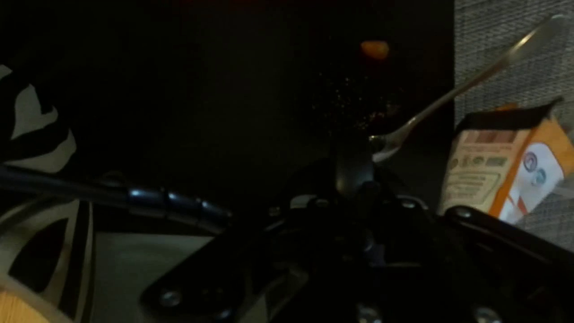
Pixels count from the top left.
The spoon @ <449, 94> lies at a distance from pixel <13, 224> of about 268 mm.
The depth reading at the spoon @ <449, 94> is 238 mm.
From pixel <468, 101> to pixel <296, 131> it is 131 mm.
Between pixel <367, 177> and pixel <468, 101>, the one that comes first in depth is pixel <367, 177>.
